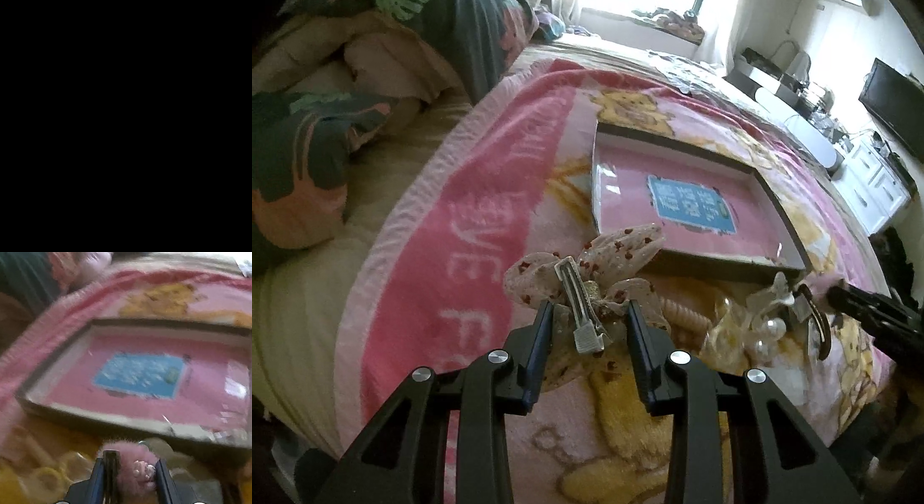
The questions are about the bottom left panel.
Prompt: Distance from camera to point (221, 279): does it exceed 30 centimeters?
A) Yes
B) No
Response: A) Yes

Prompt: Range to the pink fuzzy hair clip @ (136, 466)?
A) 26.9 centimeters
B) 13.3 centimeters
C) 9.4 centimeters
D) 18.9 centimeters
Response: C) 9.4 centimeters

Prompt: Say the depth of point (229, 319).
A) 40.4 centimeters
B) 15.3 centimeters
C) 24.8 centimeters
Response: A) 40.4 centimeters

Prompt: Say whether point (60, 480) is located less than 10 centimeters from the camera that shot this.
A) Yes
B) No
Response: B) No

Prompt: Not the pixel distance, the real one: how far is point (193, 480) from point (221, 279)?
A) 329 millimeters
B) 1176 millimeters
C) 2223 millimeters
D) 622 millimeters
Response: D) 622 millimeters

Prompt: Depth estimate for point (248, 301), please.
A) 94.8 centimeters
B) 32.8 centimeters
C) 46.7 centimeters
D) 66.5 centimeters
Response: C) 46.7 centimeters

